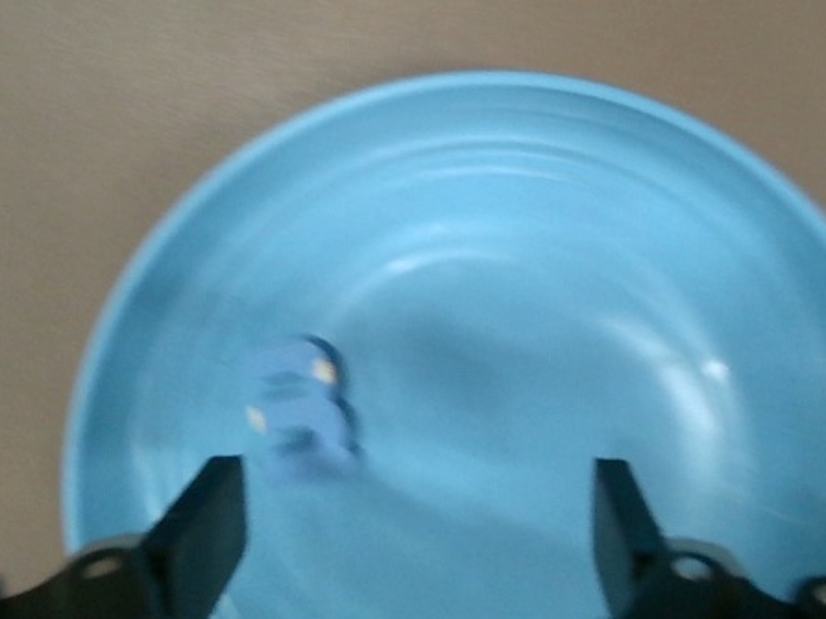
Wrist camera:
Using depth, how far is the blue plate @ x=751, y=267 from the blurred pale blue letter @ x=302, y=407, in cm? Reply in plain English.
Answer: The real-world distance between the blue plate and the blurred pale blue letter is approximately 11.6 centimeters.
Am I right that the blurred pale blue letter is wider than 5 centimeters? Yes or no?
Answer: no
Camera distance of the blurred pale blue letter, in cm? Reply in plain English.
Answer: The blurred pale blue letter is at a depth of 17.9 centimeters.
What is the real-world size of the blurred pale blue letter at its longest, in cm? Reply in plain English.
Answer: The span of the blurred pale blue letter along its longest direction is 3.6 centimeters.
